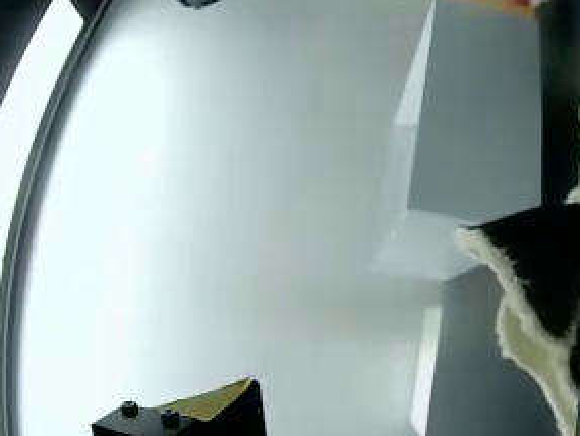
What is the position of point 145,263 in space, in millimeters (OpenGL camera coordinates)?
(-635, -185, -1787)

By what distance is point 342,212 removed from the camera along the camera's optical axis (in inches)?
66.96

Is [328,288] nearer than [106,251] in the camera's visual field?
Yes

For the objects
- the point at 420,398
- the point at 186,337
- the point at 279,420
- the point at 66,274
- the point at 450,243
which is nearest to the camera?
the point at 450,243

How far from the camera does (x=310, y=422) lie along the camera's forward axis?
5.127 feet

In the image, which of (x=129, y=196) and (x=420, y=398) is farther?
(x=129, y=196)

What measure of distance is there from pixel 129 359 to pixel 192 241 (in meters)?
0.588

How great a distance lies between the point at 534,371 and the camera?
0.194 meters

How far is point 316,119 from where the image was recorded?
5.871ft

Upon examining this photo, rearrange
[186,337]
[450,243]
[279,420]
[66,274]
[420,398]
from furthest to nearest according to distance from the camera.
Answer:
[66,274] → [186,337] → [279,420] → [420,398] → [450,243]

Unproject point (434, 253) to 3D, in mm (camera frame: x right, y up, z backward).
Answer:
(189, -47, -541)

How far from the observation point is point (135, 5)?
2.116 metres

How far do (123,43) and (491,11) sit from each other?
209.1cm

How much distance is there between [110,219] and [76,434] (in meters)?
1.013

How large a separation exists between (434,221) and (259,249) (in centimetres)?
134.0

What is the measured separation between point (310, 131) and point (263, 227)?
0.439 metres

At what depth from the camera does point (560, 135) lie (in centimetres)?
35.6

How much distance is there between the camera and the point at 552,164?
0.369 meters

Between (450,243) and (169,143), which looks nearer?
(450,243)

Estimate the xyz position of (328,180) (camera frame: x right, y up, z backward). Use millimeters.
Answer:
(154, 151, -1731)

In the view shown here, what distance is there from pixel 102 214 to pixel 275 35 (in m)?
1.129

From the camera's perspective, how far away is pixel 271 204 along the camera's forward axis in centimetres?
174.7

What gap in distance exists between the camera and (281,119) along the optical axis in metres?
1.812
